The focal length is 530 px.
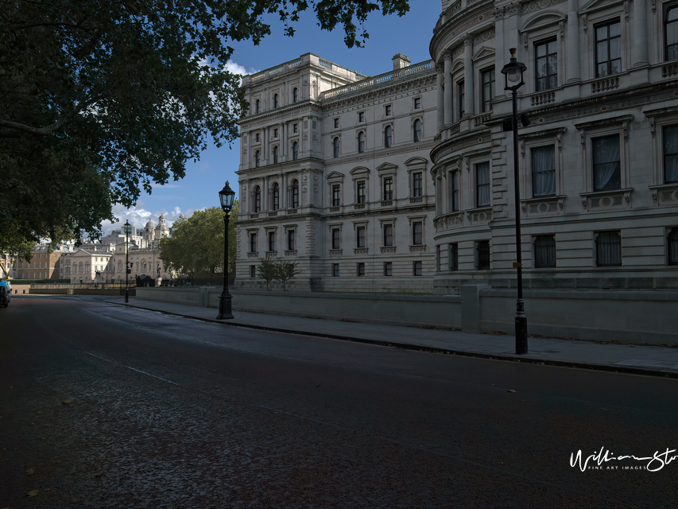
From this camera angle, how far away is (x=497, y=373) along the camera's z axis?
991 centimetres

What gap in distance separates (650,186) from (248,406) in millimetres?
20876

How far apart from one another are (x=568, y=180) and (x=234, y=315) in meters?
16.7

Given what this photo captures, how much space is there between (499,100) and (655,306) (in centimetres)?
1525

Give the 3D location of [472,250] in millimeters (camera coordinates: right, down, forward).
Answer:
(7152, -232, 28477)

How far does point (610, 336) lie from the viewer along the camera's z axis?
14.0 metres

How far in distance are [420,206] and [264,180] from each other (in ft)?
73.9

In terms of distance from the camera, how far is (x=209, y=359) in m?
11.4

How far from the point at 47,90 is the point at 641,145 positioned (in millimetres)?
22272

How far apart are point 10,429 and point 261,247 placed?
60426 millimetres

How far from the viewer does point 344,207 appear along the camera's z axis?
196 feet

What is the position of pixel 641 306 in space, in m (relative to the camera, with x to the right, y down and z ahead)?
(7.69, 1.33, 13.56)

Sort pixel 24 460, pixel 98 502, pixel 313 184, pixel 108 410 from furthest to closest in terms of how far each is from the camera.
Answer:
1. pixel 313 184
2. pixel 108 410
3. pixel 24 460
4. pixel 98 502

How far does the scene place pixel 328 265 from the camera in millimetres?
61276

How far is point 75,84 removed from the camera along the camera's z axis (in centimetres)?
1495

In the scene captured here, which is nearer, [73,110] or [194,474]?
[194,474]

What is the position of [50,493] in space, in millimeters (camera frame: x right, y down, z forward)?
(-2276, 1884, 4171)

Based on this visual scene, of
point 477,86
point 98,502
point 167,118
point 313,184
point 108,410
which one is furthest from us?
point 313,184

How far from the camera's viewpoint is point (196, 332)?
705 inches

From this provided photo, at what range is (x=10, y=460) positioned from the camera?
195 inches

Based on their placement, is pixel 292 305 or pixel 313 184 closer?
pixel 292 305

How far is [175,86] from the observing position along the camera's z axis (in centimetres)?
1605

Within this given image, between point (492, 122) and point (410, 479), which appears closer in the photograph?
point (410, 479)
